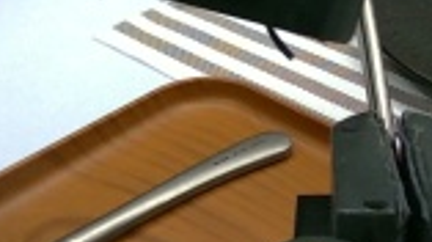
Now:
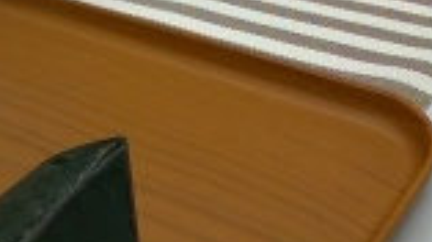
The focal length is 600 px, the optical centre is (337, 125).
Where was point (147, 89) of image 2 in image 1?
out of view
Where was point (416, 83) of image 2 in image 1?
out of view
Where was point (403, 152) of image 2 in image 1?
out of view
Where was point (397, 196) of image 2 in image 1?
out of view
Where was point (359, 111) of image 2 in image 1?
out of view
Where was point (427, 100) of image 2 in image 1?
out of view
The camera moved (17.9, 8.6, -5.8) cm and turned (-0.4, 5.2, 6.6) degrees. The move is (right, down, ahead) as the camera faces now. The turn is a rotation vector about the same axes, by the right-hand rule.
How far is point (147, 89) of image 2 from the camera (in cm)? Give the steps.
In image 1: out of view, so can't triangulate
Estimated depth ~ 25.6 cm
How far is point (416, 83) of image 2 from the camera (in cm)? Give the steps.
In image 1: out of view, so can't triangulate
Estimated depth ~ 26.0 cm
